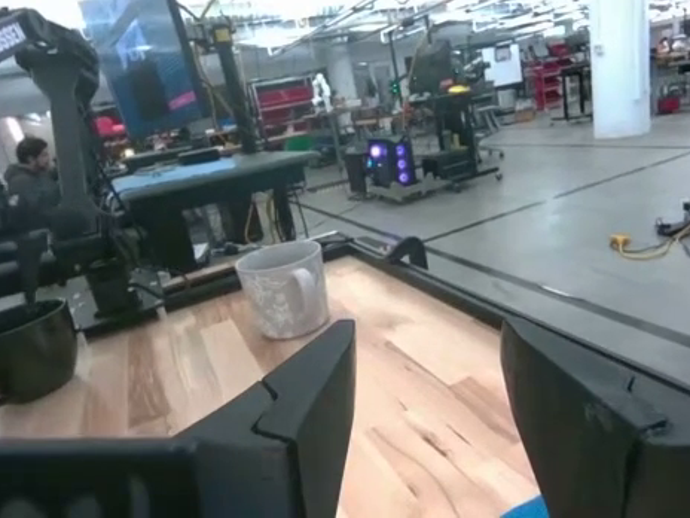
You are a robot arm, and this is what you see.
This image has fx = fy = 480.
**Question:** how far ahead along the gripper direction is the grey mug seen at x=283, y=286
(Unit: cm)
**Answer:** Approximately 39.5 cm.

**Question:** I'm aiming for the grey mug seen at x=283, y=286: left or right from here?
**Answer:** Left.

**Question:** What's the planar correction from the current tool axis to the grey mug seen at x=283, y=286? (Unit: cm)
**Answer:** 12.2 cm to the left, 16.9 cm down.

